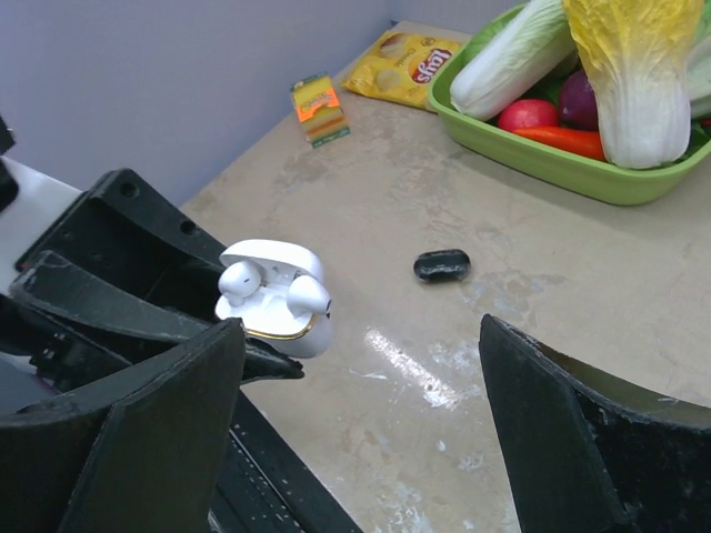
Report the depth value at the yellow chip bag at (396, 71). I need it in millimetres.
749 millimetres
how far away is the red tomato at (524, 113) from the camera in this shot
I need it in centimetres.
53 centimetres
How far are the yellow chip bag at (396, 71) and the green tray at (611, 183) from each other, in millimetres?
428 millimetres
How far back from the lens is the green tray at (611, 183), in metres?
0.48 metres
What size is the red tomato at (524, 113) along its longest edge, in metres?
0.07 metres
